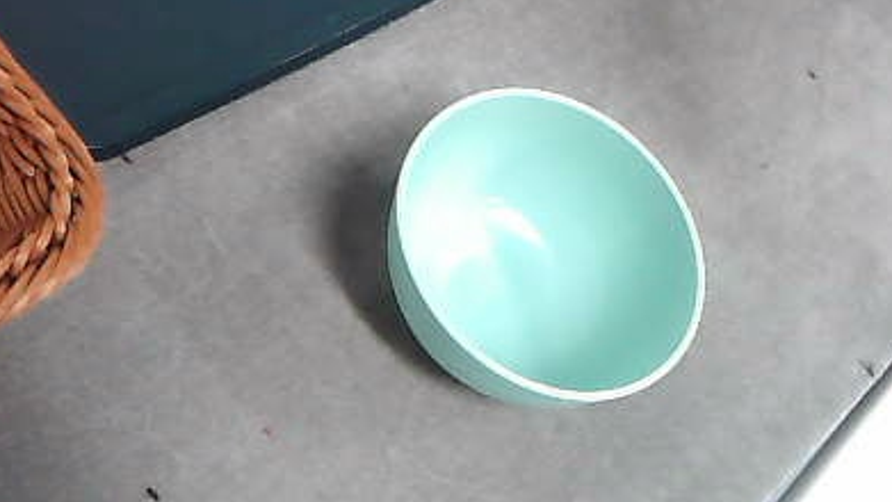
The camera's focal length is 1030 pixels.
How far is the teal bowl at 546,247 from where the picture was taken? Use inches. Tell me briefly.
The camera sees the teal bowl at 546,247 at a depth of 16.7 in.

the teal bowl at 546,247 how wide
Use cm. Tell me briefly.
The physical width of the teal bowl at 546,247 comes out to 11.8 cm.

